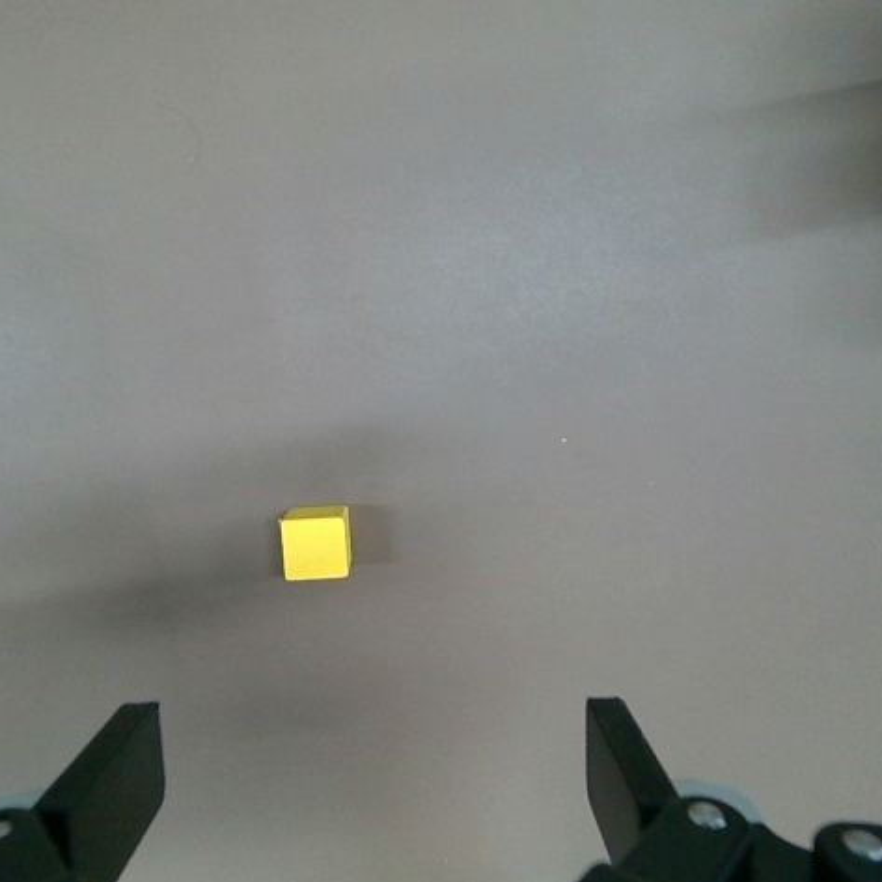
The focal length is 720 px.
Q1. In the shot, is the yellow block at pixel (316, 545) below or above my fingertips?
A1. Above

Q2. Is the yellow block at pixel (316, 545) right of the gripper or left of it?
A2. Left

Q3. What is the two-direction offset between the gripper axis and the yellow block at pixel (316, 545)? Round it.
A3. 7 cm left, 6 cm down

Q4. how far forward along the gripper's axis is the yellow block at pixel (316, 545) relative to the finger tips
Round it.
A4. Around 39 cm

